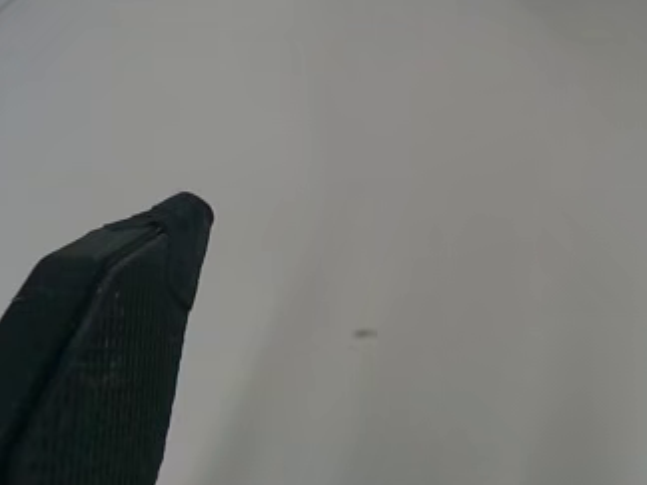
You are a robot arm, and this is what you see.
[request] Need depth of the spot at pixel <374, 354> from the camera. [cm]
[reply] About 22.2 cm
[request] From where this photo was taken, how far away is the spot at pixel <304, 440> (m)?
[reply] About 0.207 m
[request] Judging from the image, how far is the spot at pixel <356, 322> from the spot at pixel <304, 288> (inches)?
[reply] About 0.8 in
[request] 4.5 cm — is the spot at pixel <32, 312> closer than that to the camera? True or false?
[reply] False
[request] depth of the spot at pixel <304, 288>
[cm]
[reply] About 23.8 cm
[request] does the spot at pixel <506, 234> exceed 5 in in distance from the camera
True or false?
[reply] True
